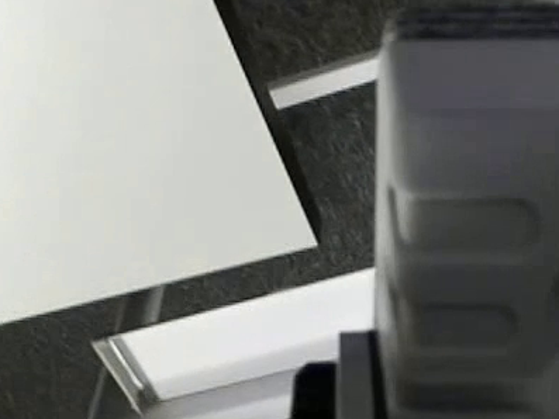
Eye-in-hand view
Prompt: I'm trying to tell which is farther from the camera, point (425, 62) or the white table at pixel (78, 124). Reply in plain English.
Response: The white table at pixel (78, 124), it's more distant.

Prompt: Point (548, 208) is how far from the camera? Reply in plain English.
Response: It's about 11.8 centimeters away.

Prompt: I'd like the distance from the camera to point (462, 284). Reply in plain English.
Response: Around 12.2 centimeters.

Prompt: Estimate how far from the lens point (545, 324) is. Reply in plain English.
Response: 12.4 centimeters or so.

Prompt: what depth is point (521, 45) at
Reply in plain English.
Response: Somewhere near 13.0 centimeters.

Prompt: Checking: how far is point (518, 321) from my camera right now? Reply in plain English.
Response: Looks like 12.3 centimeters.

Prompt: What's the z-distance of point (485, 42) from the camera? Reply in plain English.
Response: Its depth is about 13.2 centimeters.

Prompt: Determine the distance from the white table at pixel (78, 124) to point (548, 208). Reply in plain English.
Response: About 42.2 centimeters, straight-line.

